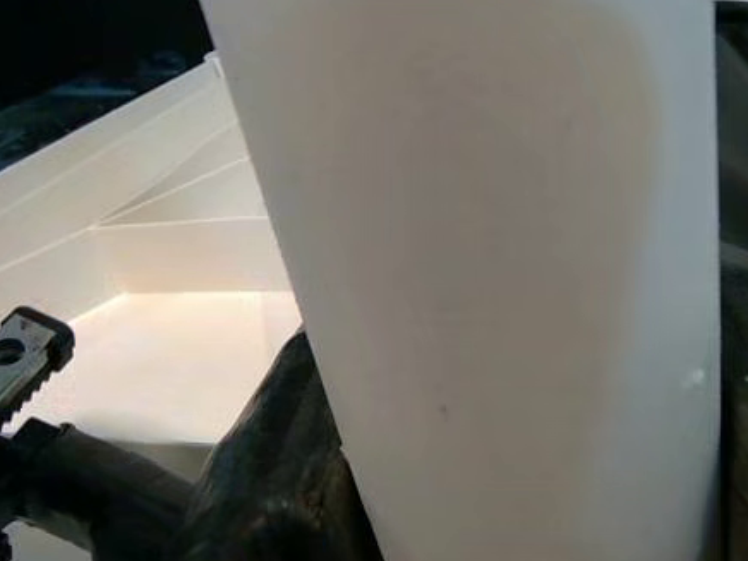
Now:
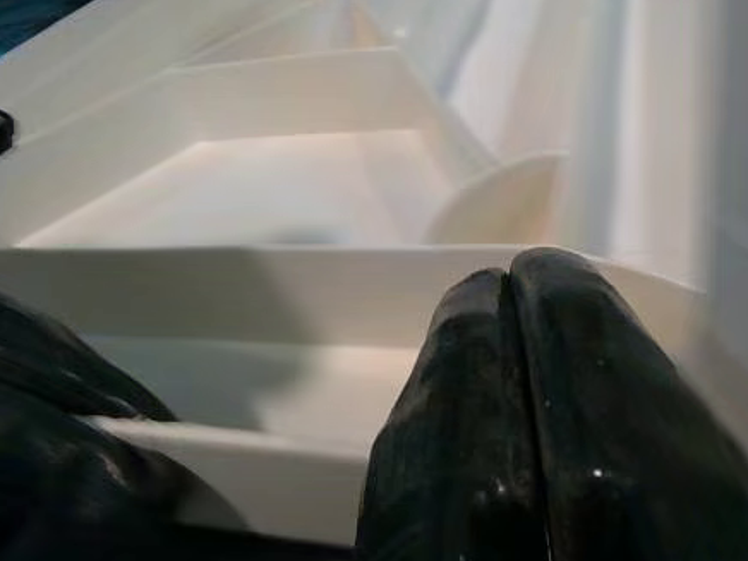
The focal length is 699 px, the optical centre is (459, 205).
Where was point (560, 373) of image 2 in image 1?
on the gripper
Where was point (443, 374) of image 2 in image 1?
on the gripper
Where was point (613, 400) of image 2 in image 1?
on the gripper
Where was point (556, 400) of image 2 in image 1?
on the gripper
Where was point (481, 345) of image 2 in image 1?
on the gripper
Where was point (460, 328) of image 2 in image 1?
on the gripper
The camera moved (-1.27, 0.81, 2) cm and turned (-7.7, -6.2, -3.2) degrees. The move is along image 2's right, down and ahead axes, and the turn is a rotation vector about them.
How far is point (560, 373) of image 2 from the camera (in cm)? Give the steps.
Same point in image 1: it moves with the camera, so can't triangulate
Estimated depth ≈ 6.6 cm
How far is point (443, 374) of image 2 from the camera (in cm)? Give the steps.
Same point in image 1: it moves with the camera, so can't triangulate
Estimated depth ≈ 6.9 cm
